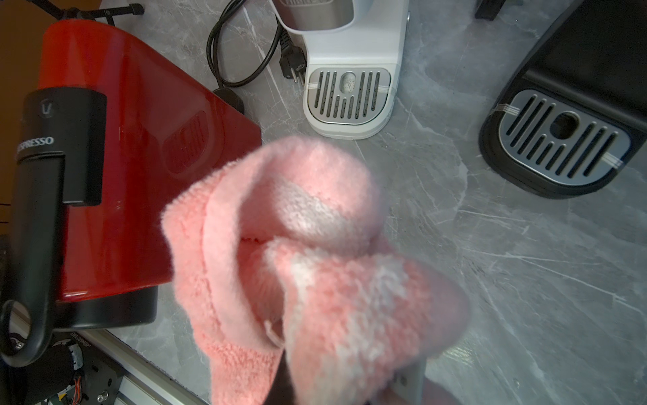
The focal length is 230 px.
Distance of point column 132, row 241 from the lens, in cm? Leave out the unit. 15.4
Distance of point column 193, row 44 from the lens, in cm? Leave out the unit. 39.6
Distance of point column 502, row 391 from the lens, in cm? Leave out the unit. 22.9
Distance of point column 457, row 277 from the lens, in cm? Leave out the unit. 25.1
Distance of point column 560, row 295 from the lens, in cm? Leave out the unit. 22.8
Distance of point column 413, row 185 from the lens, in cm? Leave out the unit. 27.6
